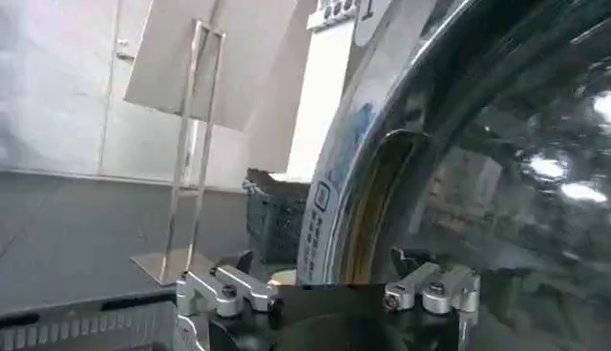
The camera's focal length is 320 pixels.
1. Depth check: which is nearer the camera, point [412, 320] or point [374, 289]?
point [412, 320]
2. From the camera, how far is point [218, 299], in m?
0.121 m
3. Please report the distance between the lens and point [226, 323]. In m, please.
0.115 m
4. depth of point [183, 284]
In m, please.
0.140 m
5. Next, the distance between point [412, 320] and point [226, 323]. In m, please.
0.072 m
